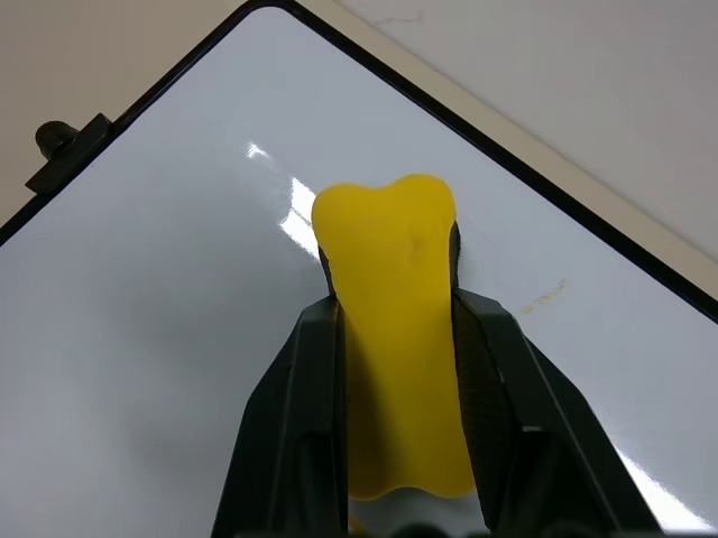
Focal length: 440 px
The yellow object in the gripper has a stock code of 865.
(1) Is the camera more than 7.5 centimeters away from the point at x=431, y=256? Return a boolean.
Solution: True
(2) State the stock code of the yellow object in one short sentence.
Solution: The yellow object's stock code is 865.
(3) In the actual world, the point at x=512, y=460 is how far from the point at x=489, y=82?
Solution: 11.9 centimeters.
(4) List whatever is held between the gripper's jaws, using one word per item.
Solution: Eraser
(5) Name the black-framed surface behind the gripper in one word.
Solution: Whiteboard
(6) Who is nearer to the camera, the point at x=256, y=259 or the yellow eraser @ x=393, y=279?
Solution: The yellow eraser @ x=393, y=279.
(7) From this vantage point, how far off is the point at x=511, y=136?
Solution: 13.2 centimeters.
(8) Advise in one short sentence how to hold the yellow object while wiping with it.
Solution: Grip it firmly by its narrow sides and keep its underside flat as you wipe.
